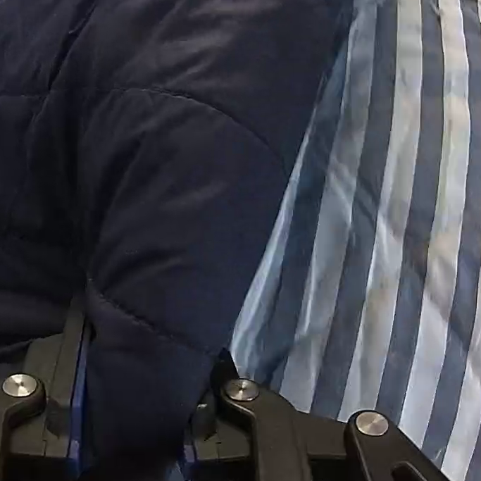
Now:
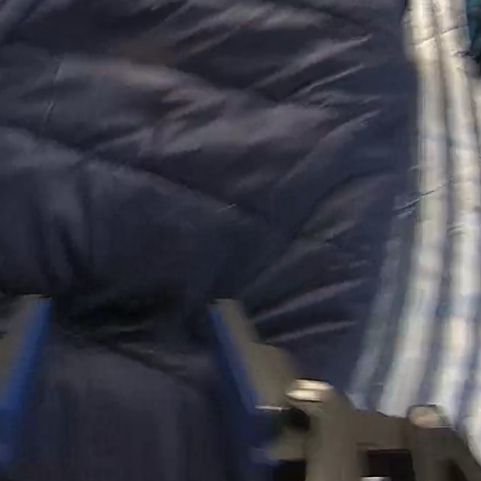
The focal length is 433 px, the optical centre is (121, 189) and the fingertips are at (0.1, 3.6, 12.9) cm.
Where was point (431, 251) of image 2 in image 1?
[409, 31]
